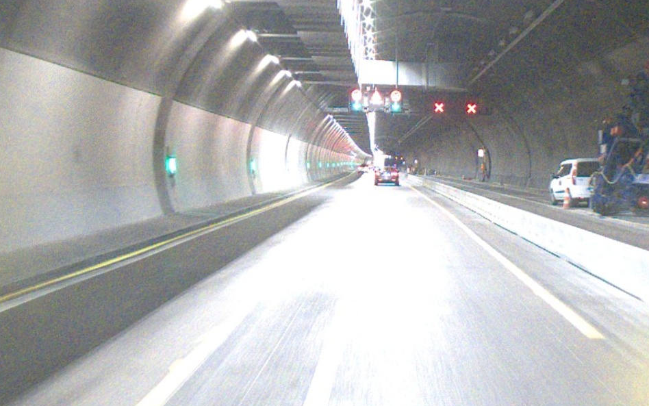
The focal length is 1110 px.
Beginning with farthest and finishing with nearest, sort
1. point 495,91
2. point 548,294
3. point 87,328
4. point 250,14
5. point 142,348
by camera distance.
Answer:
1. point 495,91
2. point 250,14
3. point 548,294
4. point 87,328
5. point 142,348

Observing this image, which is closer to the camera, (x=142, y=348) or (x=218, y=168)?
(x=142, y=348)

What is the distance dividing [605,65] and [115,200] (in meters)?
25.1

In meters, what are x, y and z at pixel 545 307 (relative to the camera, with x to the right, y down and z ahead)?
(2.48, 1.11, 12.31)

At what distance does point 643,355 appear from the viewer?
905 cm

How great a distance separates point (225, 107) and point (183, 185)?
7568mm

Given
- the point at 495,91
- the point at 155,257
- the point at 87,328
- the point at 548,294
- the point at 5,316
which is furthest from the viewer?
the point at 495,91

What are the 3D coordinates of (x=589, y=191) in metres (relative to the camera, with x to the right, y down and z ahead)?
(10.30, -0.41, 42.38)

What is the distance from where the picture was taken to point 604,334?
10160 millimetres

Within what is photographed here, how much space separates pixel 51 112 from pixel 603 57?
92.3 ft

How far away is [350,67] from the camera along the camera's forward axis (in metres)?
45.6

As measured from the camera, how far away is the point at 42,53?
18.8 meters

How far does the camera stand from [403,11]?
4842 centimetres

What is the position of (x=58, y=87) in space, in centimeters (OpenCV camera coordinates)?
(-478, -199, 2031)

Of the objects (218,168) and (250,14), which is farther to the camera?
(218,168)

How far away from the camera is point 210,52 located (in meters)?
32.0

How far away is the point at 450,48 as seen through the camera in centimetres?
5710

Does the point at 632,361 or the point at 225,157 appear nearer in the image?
the point at 632,361

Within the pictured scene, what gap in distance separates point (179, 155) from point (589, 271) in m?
18.7

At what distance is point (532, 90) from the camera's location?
62.7 meters

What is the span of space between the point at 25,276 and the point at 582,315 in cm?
711

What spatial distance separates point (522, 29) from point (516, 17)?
2.13 metres

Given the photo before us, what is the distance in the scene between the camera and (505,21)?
1901 inches
